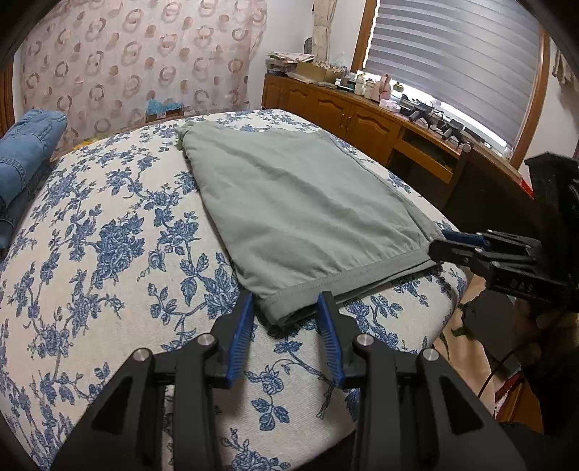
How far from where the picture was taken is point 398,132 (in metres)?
1.04

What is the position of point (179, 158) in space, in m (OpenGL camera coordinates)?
(-0.131, 0.099, -0.233)

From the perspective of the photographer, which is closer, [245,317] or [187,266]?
[245,317]

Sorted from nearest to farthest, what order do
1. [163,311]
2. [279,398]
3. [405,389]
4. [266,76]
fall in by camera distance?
[405,389] → [279,398] → [163,311] → [266,76]

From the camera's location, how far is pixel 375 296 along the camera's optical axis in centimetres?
14.6

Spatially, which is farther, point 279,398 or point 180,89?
point 180,89

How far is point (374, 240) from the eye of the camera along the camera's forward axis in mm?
175

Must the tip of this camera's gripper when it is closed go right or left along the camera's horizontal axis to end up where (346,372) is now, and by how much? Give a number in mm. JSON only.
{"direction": "right", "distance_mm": 20}

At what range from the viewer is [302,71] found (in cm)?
145.9

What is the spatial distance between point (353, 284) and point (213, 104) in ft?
7.02

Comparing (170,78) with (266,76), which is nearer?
(170,78)

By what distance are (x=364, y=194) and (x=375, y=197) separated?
15 millimetres

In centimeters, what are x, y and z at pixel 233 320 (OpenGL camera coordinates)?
(-2.4, -3.5, -9.2)

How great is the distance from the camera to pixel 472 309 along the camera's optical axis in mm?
395

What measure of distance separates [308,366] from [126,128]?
216.7 cm

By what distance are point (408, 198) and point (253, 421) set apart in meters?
0.29

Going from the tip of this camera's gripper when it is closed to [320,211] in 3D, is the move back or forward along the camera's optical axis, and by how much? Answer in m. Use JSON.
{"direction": "forward", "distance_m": 0.058}

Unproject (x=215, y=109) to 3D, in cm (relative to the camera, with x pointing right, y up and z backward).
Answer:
(-67.2, 121.7, -173.4)

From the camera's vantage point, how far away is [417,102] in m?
1.15

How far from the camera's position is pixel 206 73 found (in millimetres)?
1451

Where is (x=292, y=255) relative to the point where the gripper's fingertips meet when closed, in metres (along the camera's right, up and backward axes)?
(0.003, 0.025, -0.008)

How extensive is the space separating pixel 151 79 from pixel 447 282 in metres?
2.16

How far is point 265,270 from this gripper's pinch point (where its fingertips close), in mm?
22

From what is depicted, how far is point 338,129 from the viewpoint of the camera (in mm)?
1375

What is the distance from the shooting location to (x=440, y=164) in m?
0.91

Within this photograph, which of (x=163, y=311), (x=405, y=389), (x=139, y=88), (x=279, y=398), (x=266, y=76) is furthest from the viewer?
(x=266, y=76)

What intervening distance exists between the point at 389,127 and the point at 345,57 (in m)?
1.04
